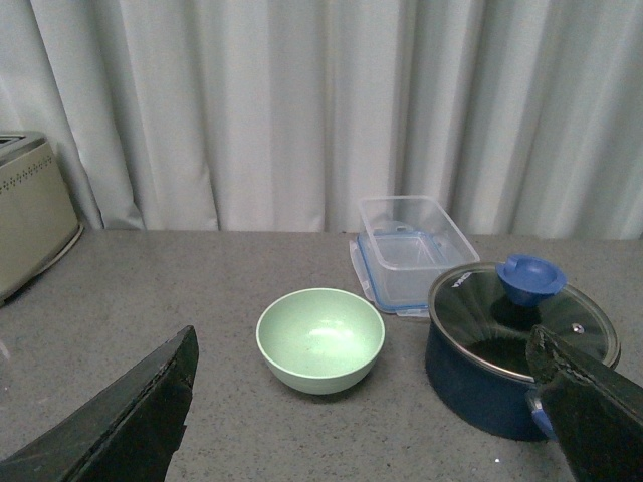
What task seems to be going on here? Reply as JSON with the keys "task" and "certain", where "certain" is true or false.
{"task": "possibly handling kitchen items such as a bowl or a lidded pot", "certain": false}

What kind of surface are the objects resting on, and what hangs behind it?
They rest on a grey-brown tabletop with a pale curtain hanging behind it.

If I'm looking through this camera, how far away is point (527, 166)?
Along the camera's viewing axis, point (527, 166) is 69.2 centimeters out.

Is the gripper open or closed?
Open, with its fingers apart

